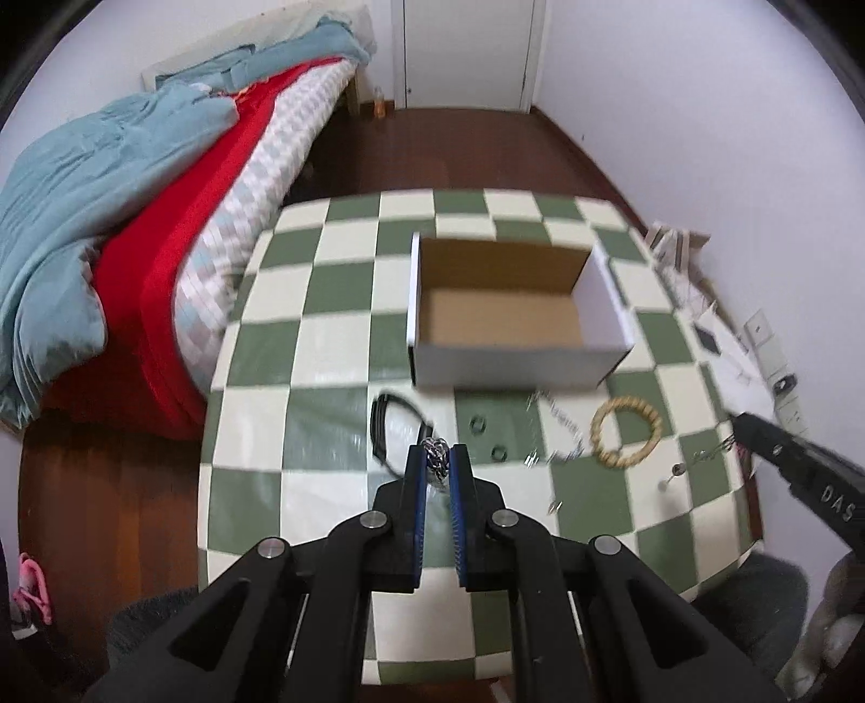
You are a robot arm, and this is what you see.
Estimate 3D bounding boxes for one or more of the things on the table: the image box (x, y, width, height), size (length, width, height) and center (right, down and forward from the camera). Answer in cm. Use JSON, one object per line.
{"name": "white cardboard box", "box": [407, 234, 227, 155], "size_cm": [18.3, 13.0, 6.8], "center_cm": [7.3, -3.6, 28.9]}

